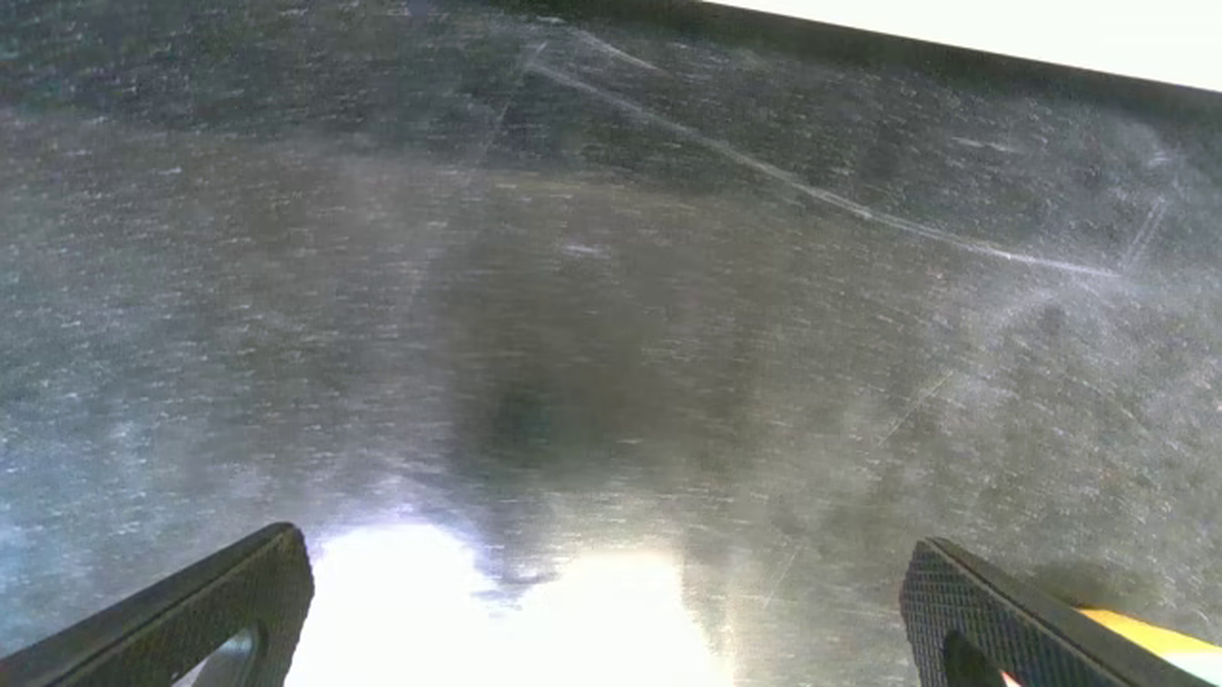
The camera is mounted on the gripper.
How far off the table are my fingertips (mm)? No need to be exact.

134 mm.

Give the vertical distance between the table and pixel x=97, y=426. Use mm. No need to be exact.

0 mm.

